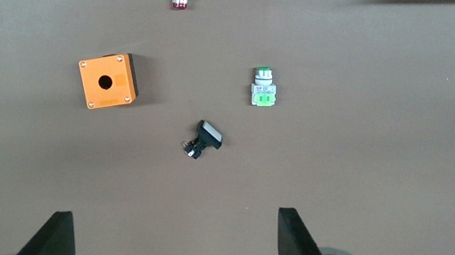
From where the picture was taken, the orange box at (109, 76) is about 20.9 inches away.
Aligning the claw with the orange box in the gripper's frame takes 5.1 inches to the left and 1.8 inches up.
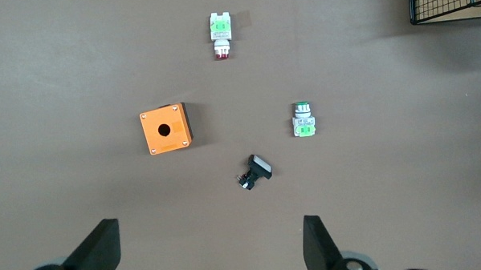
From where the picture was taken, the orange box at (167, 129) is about 21.5 inches away.
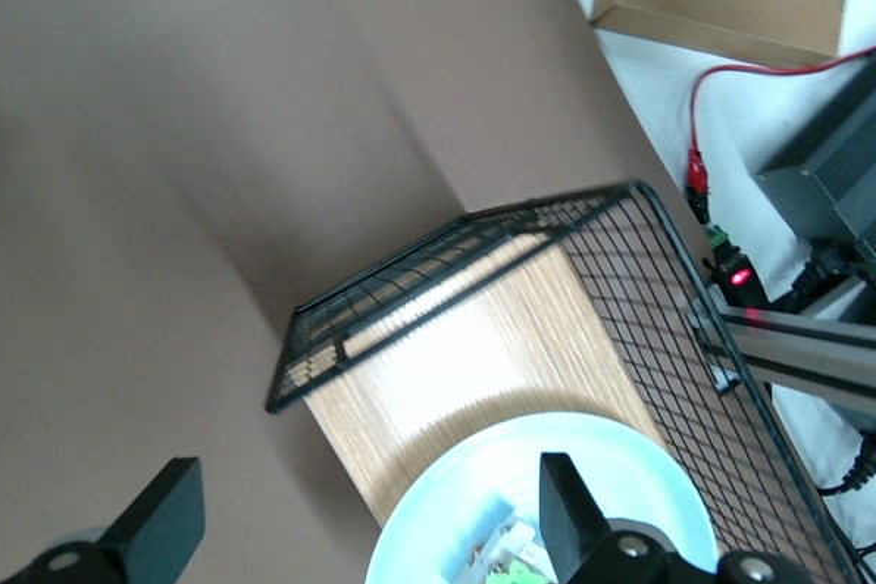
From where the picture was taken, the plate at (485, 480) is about 11.3 inches away.
